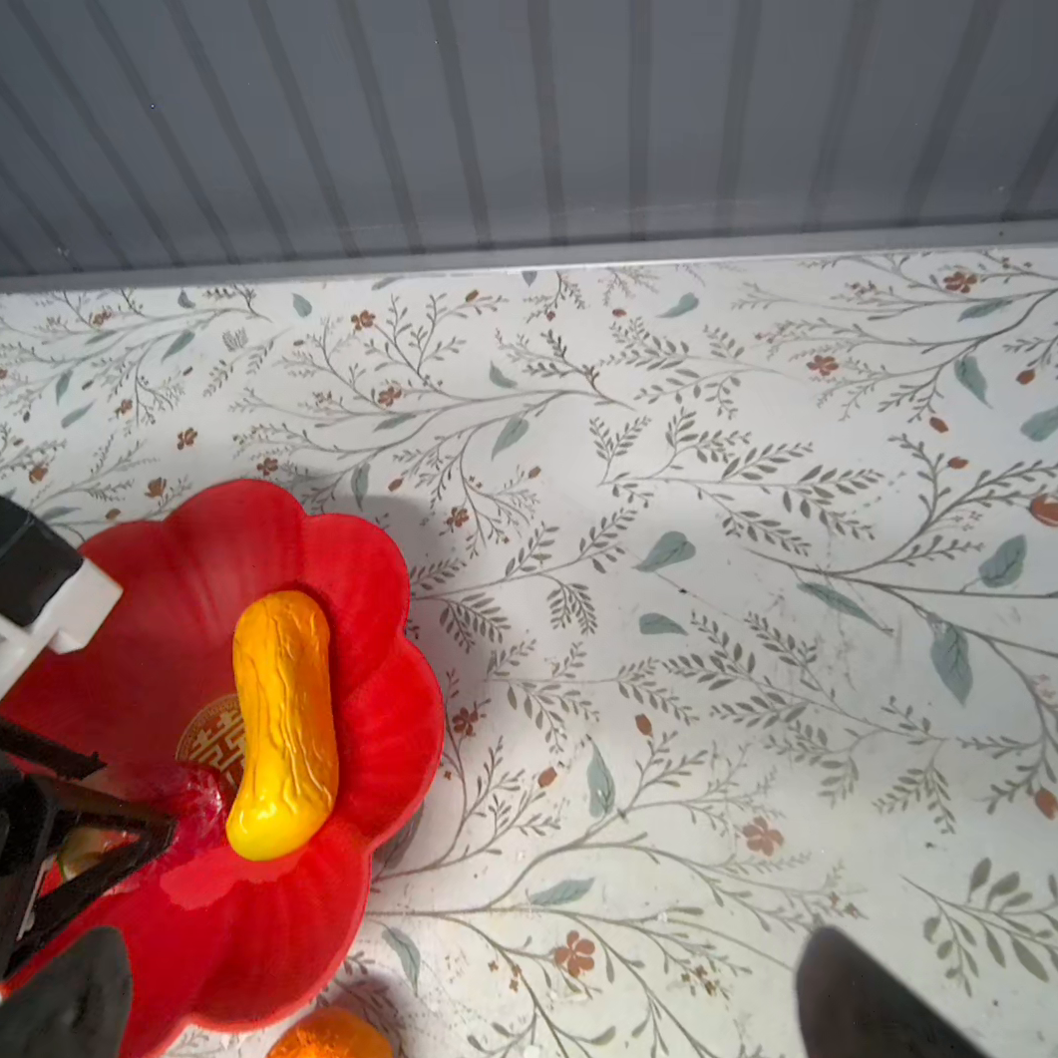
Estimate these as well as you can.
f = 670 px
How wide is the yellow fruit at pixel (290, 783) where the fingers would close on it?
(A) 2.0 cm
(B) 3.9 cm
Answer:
(B)
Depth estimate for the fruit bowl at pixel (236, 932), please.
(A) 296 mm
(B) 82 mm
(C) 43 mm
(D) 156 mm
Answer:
(A)
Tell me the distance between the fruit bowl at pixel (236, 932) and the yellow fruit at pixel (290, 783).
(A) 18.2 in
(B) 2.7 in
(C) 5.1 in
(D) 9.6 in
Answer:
(B)
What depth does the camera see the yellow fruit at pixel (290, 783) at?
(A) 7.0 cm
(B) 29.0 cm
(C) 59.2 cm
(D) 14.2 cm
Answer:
(B)
